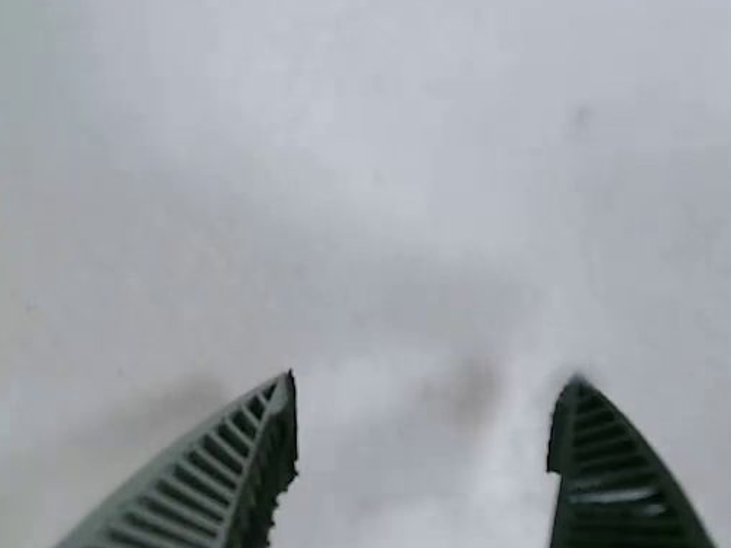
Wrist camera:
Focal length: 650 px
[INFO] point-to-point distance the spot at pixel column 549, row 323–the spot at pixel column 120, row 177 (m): 0.097
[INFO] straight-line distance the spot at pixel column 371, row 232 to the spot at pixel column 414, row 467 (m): 0.051
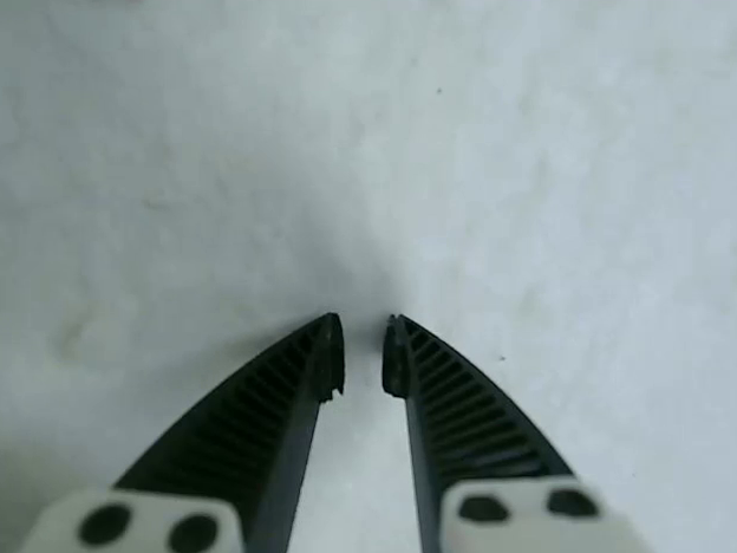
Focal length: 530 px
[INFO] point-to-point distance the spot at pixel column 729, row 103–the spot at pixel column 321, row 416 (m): 0.142
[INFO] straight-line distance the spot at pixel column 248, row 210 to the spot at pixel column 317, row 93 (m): 0.033
